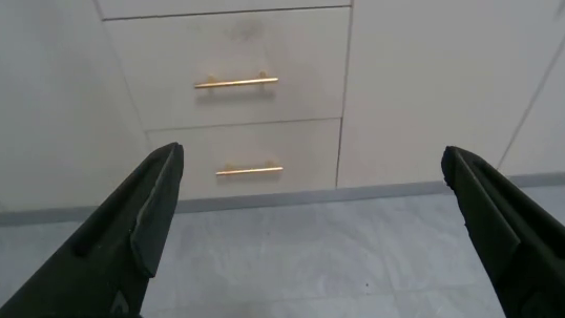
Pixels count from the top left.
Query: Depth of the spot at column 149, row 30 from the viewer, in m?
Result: around 0.556m
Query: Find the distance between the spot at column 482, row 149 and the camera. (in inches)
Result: around 32.0in
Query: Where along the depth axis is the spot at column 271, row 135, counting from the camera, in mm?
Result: around 729mm
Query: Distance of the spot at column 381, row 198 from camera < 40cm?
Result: no
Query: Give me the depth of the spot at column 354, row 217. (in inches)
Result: around 35.2in
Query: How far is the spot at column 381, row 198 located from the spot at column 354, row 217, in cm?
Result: around 9.9cm
